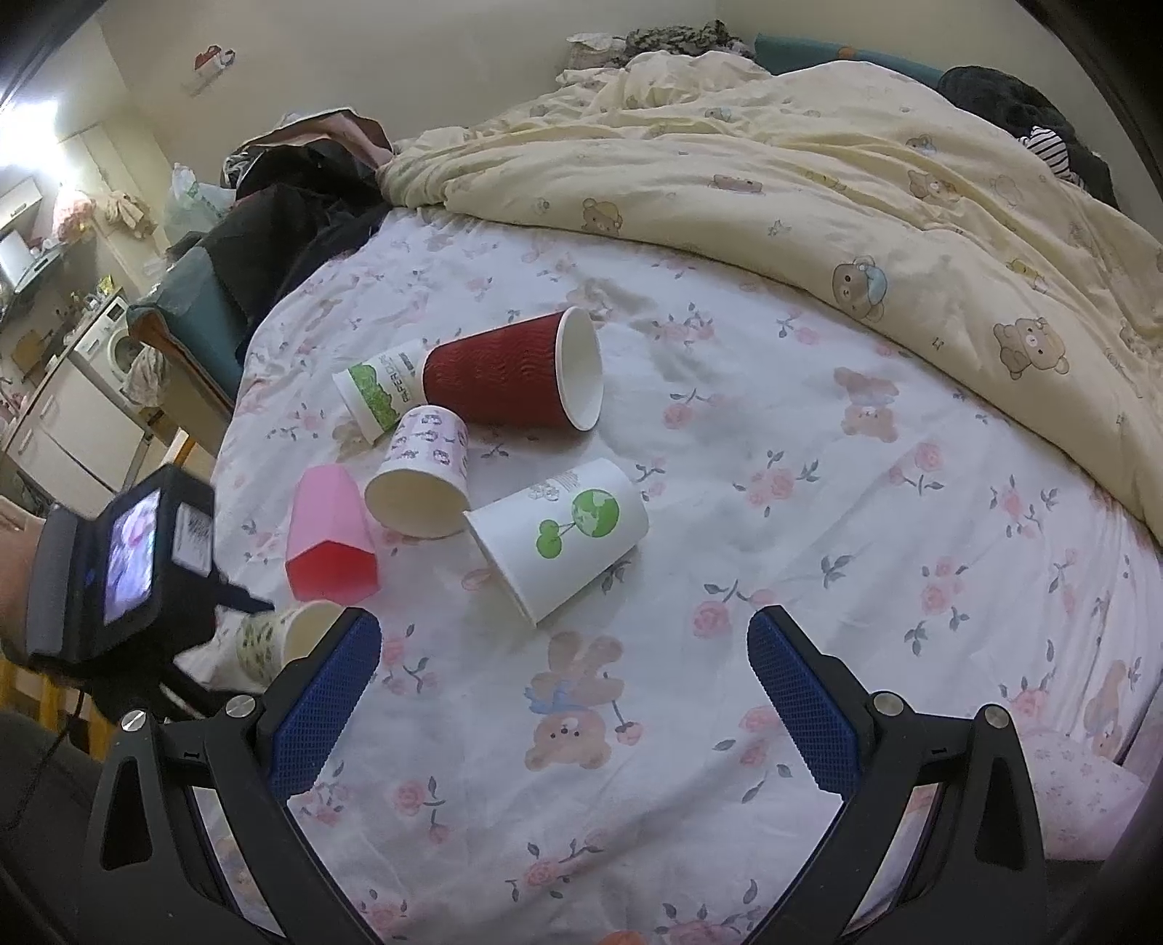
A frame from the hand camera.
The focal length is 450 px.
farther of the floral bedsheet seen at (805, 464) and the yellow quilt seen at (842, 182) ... yellow quilt
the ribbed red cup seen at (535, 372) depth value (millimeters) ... 275
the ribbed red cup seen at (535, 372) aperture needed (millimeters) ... 69
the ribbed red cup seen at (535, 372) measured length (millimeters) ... 134
